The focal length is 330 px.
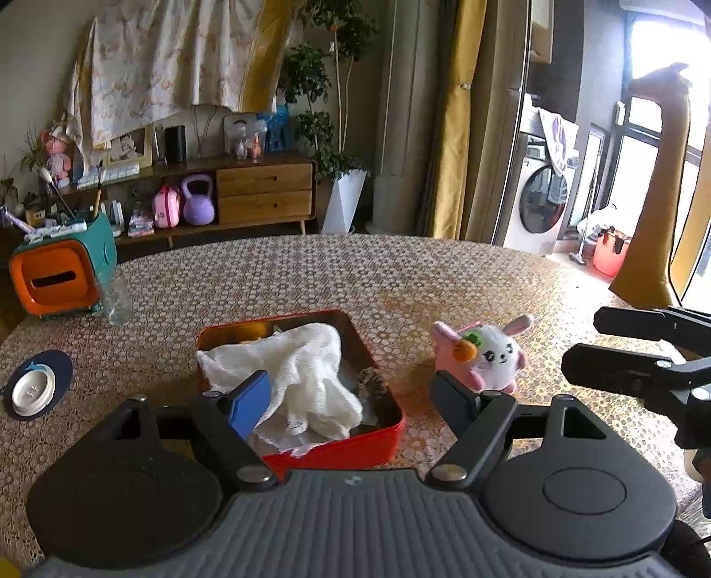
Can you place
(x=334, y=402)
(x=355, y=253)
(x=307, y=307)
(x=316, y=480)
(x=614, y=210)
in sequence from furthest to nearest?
(x=614, y=210), (x=355, y=253), (x=307, y=307), (x=334, y=402), (x=316, y=480)

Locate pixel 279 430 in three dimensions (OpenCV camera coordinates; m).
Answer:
(-0.061, 0.113, 0.261)

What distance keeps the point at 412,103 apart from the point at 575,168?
1.279 metres

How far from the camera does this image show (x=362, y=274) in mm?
618

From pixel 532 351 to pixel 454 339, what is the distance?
0.210 meters

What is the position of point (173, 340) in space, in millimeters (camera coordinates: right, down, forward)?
(-253, 62, 424)

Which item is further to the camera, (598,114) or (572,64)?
(598,114)

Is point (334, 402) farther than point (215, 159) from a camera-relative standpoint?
No

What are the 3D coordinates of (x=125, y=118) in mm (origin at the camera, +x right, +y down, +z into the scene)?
(-1200, -944, 1276)

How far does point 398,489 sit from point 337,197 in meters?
1.817

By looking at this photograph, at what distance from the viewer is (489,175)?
1615mm

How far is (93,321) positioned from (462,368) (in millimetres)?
559

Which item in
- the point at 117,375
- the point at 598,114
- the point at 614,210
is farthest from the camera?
the point at 614,210

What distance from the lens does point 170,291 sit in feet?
1.728

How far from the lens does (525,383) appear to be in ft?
1.309

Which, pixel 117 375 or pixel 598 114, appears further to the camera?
pixel 598 114

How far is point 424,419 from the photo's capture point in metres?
0.349

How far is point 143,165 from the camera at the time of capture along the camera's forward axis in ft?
4.909

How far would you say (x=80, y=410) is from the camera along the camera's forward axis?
291 mm

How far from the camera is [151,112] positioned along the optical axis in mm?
1313

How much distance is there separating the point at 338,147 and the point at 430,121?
52.8 cm

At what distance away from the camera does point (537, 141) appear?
5.167ft

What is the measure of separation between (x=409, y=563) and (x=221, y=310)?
50.8 centimetres
